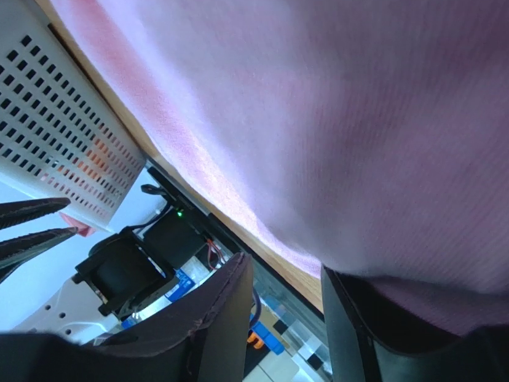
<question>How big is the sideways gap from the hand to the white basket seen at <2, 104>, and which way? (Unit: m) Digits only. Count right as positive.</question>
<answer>-0.20</answer>
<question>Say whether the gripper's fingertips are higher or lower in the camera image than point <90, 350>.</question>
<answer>Higher.</answer>
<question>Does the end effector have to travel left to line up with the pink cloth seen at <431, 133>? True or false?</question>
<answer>False.</answer>
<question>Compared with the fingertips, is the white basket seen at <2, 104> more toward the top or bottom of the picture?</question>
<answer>Top.</answer>
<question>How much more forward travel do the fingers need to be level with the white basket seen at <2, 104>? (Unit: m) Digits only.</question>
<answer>0.15</answer>
